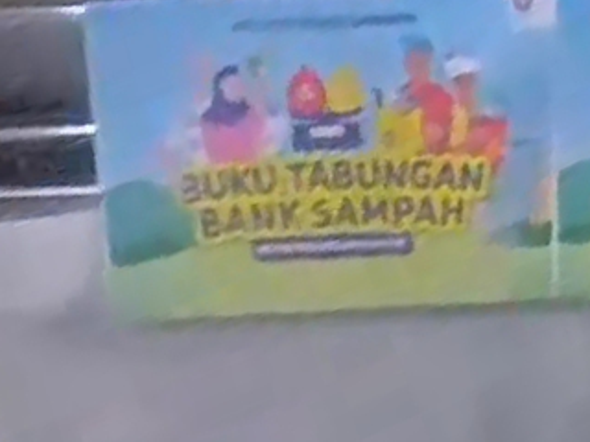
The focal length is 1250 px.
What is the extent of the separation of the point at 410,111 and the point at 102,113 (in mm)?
102

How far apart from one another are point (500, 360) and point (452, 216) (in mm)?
72

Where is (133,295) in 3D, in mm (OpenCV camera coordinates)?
(-56, 26, 438)

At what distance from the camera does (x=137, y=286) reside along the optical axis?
0.437m

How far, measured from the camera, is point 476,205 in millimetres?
424

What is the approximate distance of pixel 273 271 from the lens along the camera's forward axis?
0.433 m

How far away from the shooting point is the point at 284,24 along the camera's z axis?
0.413 meters

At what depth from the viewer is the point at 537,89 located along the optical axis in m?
0.415

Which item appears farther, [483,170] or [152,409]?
[152,409]

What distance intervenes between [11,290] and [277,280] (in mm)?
91

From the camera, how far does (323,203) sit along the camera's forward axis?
1.393 ft

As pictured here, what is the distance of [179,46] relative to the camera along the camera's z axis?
416mm

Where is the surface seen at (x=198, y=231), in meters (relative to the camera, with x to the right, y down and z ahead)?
(-0.033, 0.004, 0.427)

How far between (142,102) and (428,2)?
99 millimetres

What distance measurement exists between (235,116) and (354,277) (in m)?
0.069

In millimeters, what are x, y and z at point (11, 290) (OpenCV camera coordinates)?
(-97, 24, 436)

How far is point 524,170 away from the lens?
16.56 inches

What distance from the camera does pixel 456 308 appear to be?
0.450 meters

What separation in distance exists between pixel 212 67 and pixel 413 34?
67mm

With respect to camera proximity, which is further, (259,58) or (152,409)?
(152,409)

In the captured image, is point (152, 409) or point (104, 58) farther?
point (152, 409)
